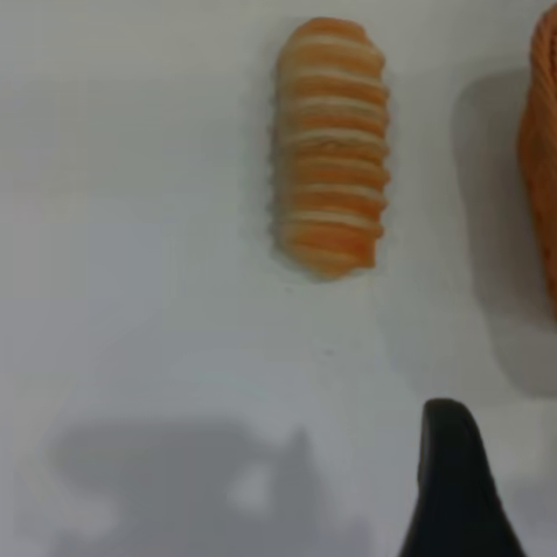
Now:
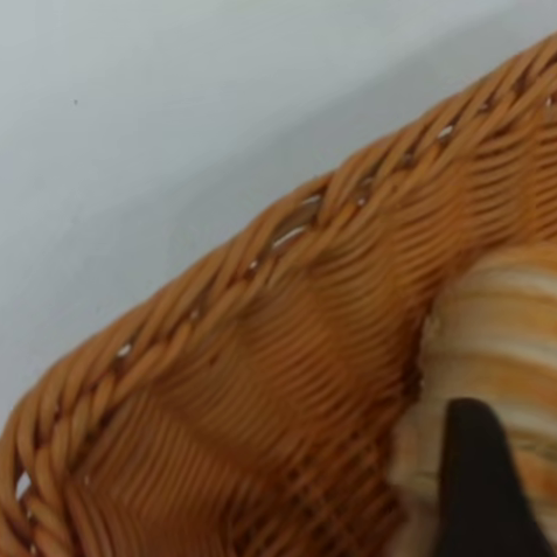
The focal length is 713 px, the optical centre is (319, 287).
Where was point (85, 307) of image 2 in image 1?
[463, 74]
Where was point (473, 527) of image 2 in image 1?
on the gripper
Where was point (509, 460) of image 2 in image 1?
on the gripper
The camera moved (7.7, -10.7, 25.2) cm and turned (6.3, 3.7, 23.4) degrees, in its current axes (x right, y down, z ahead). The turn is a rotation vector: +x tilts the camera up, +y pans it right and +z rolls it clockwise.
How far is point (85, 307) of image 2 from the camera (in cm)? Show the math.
In image 1: (463, 74)
Lens distortion: small
With the camera's turn undone = (463, 74) rotated by (-6.3, -3.7, -23.4) degrees = (336, 127)
Parallax in x = 336 - 85 = 251 px
Pixels from centre = 336 - 319 = 17 px
Depth = (focal length * move right - pixels from centre * move ahead) / parallax = (713 * 7.7 - 17 * 25.2) / 251 = (5490.1 - 428.4) / 251 = 5061.7 / 251 = 20.2 cm
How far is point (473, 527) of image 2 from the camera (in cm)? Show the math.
In image 1: it moves with the camera, so can't triangulate
Depth ≈ 8.7 cm
